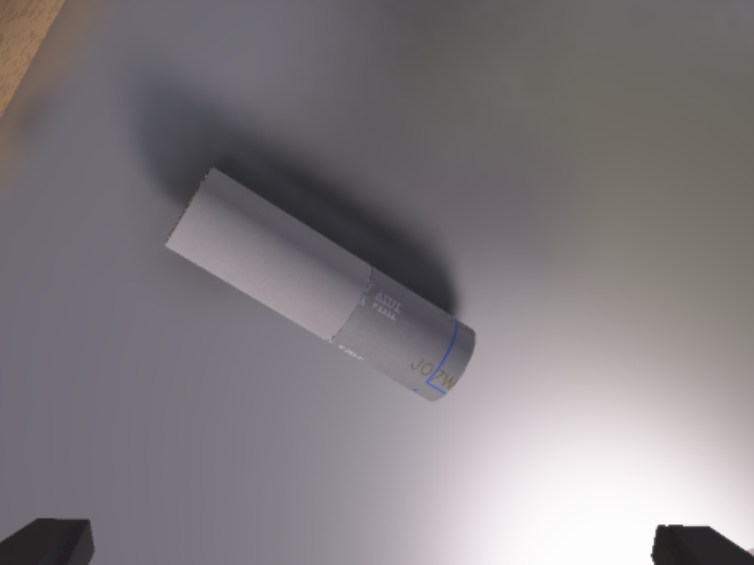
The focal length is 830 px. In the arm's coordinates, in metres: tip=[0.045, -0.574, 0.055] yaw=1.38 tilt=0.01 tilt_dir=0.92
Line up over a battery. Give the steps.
Battery: at (322, 286)
Where the gripper would land: (372, 372)
Offset right in the picture ≈ -0.011 m
Offset up in the picture ≈ 0.029 m
Picture right, in the arm's axes = (cos(yaw), sin(yaw)) = (cos(1.38), sin(1.38)) = (0.190, 0.982)
Picture up, in the arm's axes = (-sin(yaw), cos(yaw)) = (-0.982, 0.190)
Move = offset right × picture right + offset up × picture up = -0.011 × (0.190, 0.982) + 0.029 × (-0.982, 0.190) = (-0.031, -0.005) m
Target = tip + move = (0.045, -0.574) + (-0.031, -0.005) = (0.014, -0.579) m
Length of the move = √((-0.031)² + (-0.005)²) = 0.031 m
Lined up before moving (within 0.02 m)? 0.031 ≥ 0.02, so no
